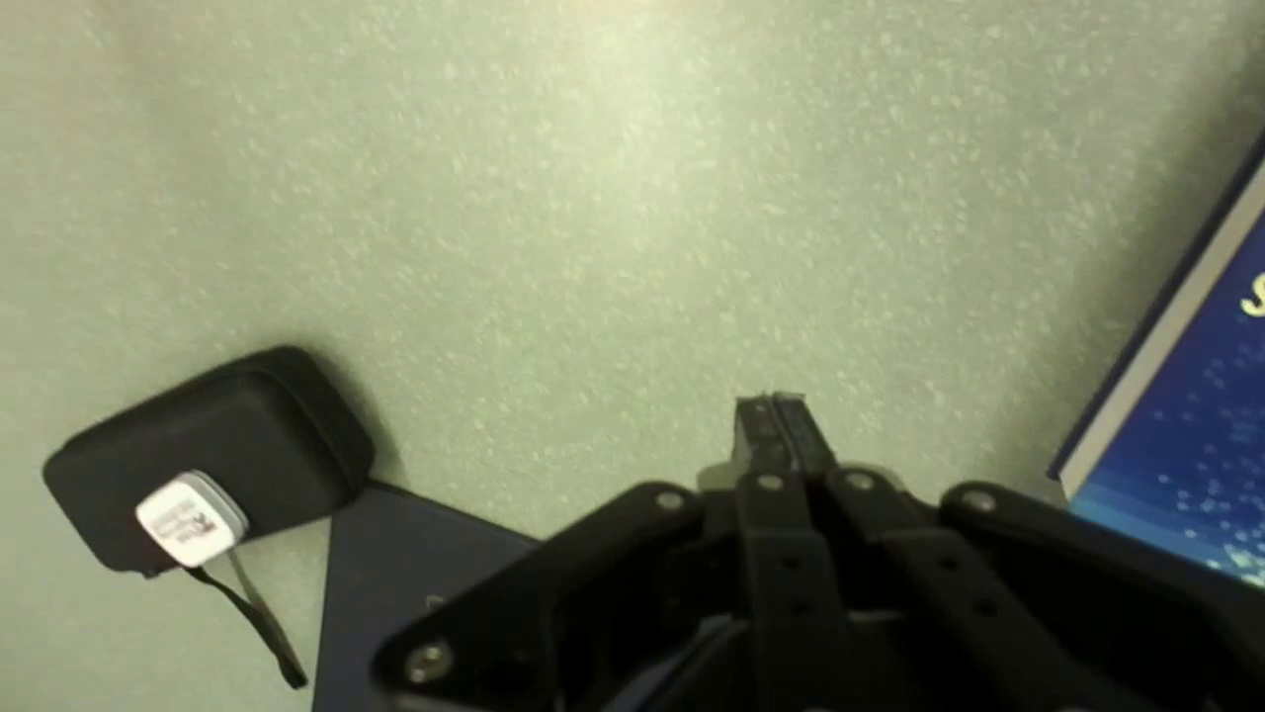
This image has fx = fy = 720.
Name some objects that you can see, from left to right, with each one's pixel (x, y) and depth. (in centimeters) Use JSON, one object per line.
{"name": "black zippered case", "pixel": [269, 427], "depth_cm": 39.9}
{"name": "blue hardcover book", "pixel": [395, 555], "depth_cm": 47.7}
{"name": "blue hardcover book", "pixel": [1169, 454], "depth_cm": 28.8}

